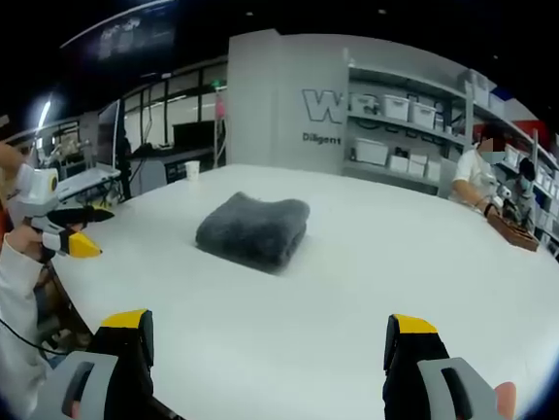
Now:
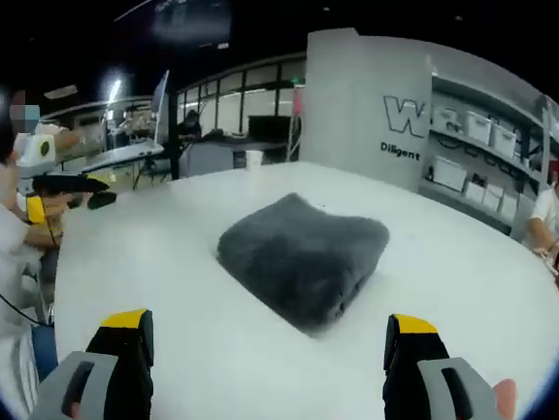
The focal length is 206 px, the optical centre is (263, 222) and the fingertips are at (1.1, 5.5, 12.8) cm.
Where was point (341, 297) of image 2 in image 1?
[285, 246]
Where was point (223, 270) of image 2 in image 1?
[203, 252]
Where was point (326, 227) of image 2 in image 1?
[265, 209]
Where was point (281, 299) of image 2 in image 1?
[249, 256]
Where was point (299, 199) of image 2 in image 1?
[244, 195]
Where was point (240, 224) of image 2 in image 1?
[208, 219]
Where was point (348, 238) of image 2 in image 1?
[281, 213]
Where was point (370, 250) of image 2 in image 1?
[297, 217]
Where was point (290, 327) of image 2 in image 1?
[258, 272]
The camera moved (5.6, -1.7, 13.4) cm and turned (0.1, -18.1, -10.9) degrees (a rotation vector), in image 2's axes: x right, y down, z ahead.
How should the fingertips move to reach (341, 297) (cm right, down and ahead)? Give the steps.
Same point in image 1: (285, 246)
Lens distortion: too large to triangulate
Depth by eye ≈ 17.7 cm
Right of the camera ≈ 7.4 cm
Down from the camera ≈ 7.2 cm
Offset = (right, down, depth) − fingertips = (7.4, 7.2, 17.7) − (1.1, 5.5, 12.8) = (6.3, 1.7, 4.9) cm
If I closed now, would that point be between the fingertips? no
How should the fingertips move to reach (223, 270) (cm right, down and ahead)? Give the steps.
Same point in image 1: (203, 252)
Lens distortion: small
Without the rotation = (203, 252) rotated by (-0.1, 18.1, 10.9) degrees = (265, 246)
Disparity in x = 265 − 223 = 42 px
Pixels from centre = 265 − 263 = 2 px
Depth = (focal length × move right − pixels from centre × move ahead) ÷ disparity = (206 × 5.6 − 2 × 13.4) ÷ 42 = (1153.6 − 26.8) ÷ 42 = 1126.8 ÷ 42 = 26.8 cm
Right of the camera ≈ -5.3 cm
Down from the camera ≈ 6.5 cm
Offset = (right, down, depth) − fingertips = (-5.3, 6.5, 26.8) − (1.1, 5.5, 12.8) = (-6.4, 1.0, 14.0) cm
If I closed now, would that point be between the fingertips? no
